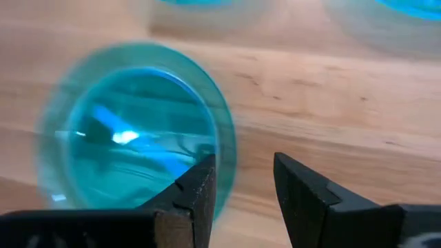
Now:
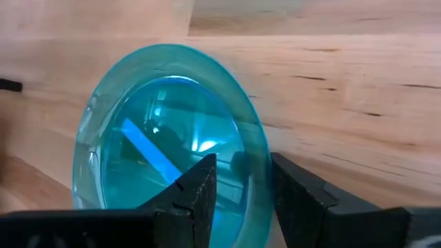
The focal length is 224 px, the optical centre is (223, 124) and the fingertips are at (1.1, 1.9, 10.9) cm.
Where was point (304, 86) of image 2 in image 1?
[239, 81]
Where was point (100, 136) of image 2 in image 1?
[65, 125]
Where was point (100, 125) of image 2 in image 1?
[66, 115]
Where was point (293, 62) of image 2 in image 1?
[231, 65]
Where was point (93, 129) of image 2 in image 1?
[56, 120]
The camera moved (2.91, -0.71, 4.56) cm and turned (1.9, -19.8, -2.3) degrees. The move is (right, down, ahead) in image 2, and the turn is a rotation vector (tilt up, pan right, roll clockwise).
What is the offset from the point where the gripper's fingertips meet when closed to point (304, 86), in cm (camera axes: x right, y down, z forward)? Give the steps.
Match in image 1: (239, 81)
Lens distortion: small
With the camera's turn undone = (239, 81) rotated by (-1.9, 19.8, 2.3) degrees = (324, 88)
Parallax in x = 324 - 304 = 20 px
Pixels from centre = 324 - 223 = 101 px
Depth = (focal length * move right - pixels from centre * move ahead) / parallax = (224 * 2.91 - 101 * 4.56) / 20 = (651.84 - 460.56) / 20 = 191.28 / 20 = 9.6 cm
Right of the camera = (x - centre x) * depth / focal length = (304 - 223) * 9.6 / 224 = 3.5 cm
Down from the camera = (y - centre y) * depth / focal length = (86 - 124) * 9.6 / 224 = -1.6 cm
Offset = (right, down, depth) - fingertips = (3.5, -1.6, 9.6) - (1.1, 1.9, 10.9) = (2.4, -3.5, -1.3) cm
Between the fingers? no
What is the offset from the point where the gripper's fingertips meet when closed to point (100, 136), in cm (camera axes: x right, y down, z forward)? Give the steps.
Match in image 1: (65, 125)
Lens distortion: small
With the camera's turn undone = (65, 125) rotated by (-1.9, 19.8, 2.3) degrees = (161, 128)
Parallax in x = 161 - 100 = 61 px
Pixels from centre = 161 - 223 = -62 px
Depth = (focal length * move right - pixels from centre * move ahead) / parallax = (224 * 2.91 - (-62) * 4.56) / 61 = (651.84 - (-282.72)) / 61 = 934.56 / 61 = 15.3 cm
Right of the camera = (x - centre x) * depth / focal length = (100 - 223) * 15.3 / 224 = -8.4 cm
Down from the camera = (y - centre y) * depth / focal length = (136 - 124) * 15.3 / 224 = 0.8 cm
Offset = (right, down, depth) - fingertips = (-8.4, 0.8, 15.3) - (1.1, 1.9, 10.9) = (-9.5, -1.1, 4.4) cm
Between the fingers? no
